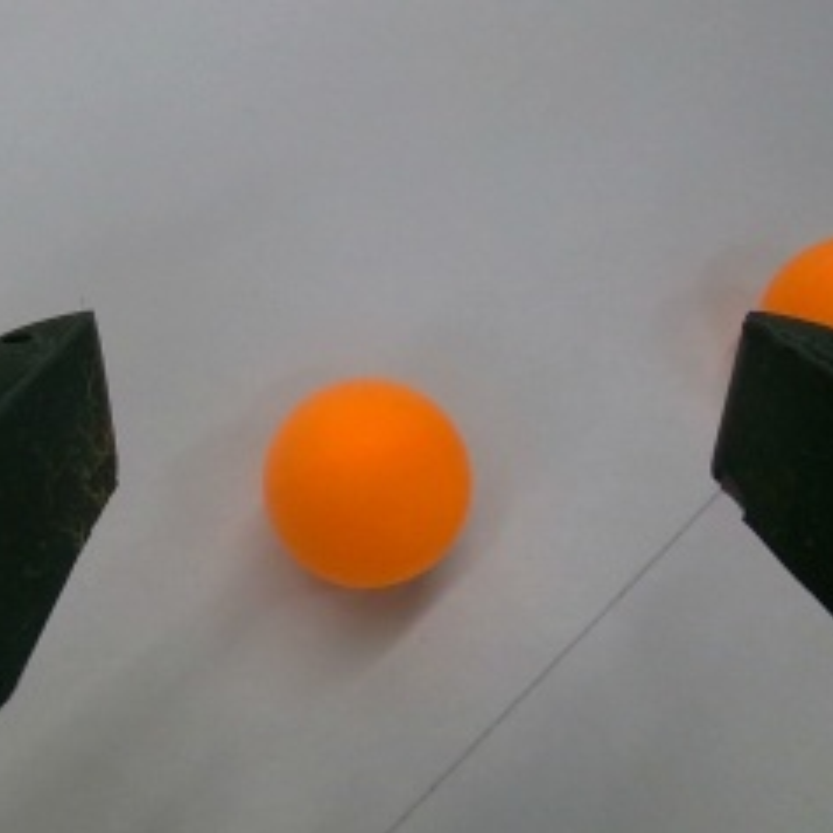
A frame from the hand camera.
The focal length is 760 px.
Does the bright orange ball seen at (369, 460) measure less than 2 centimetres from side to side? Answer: No
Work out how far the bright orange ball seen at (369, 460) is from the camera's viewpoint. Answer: About 13.1 centimetres
